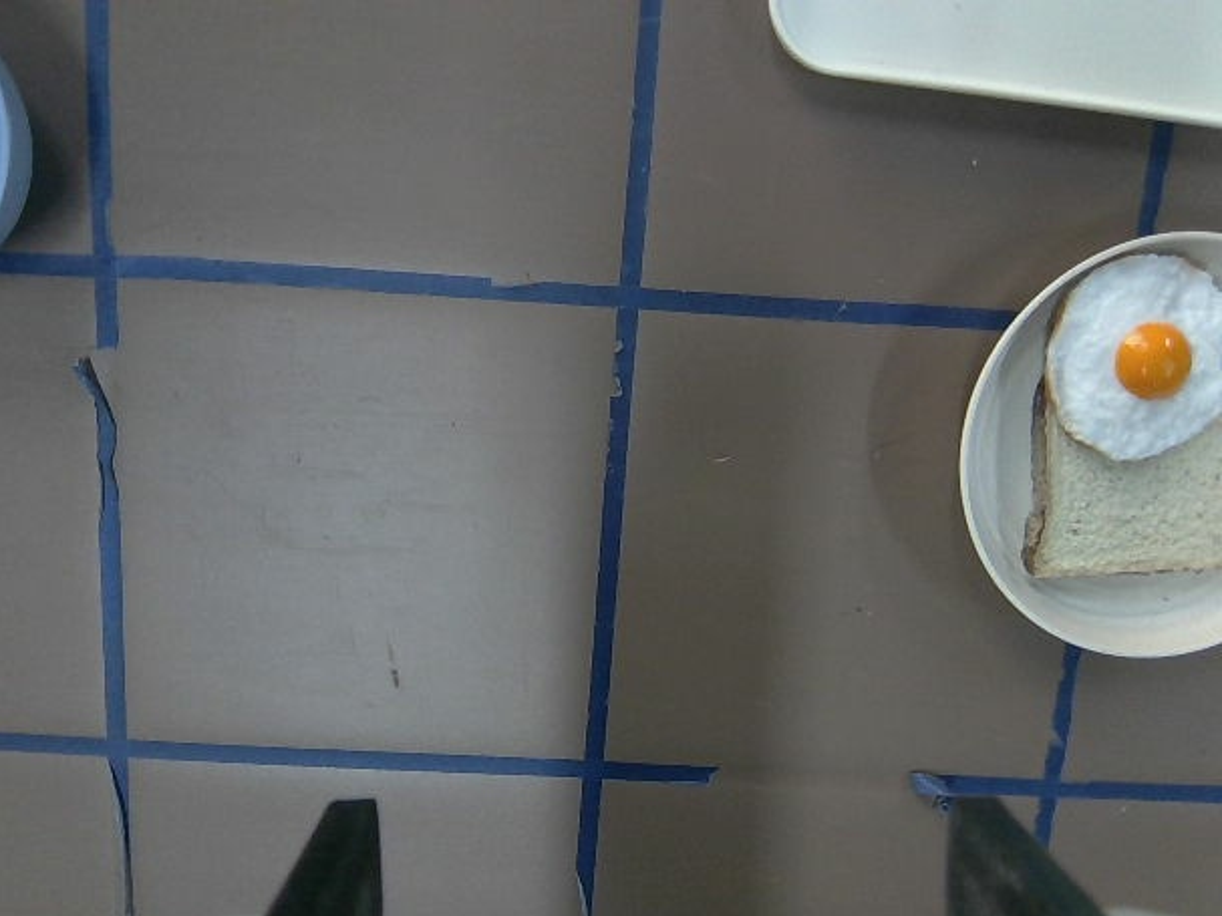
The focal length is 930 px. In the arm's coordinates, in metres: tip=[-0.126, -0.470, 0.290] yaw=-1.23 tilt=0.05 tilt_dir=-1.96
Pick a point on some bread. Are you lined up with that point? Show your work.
Bread: pixel (1108, 514)
Where the gripper would land: (591, 516)
Error right in the picture ~ 0.244 m
Error up in the picture ~ -0.001 m
Picture right, in the arm's axes = (cos(yaw), sin(yaw)) = (cos(-1.23), sin(-1.23)) = (0.334, -0.942)
Picture up, in the arm's axes = (-sin(yaw), cos(yaw)) = (0.942, 0.334)
Move = error right * picture right + error up * picture up = 0.244 * (0.334, -0.942) + (-0.001) * (0.942, 0.334) = (0.081, -0.230) m
Goal = tip + move = (-0.126, -0.470) + (0.081, -0.230) = (-0.045, -0.700) m
Distance to move = sqrt(0.081**2 + (-0.230)**2) = 0.244 m
Lined up (within 0.02 m)? 0.244 >= 0.02, so no
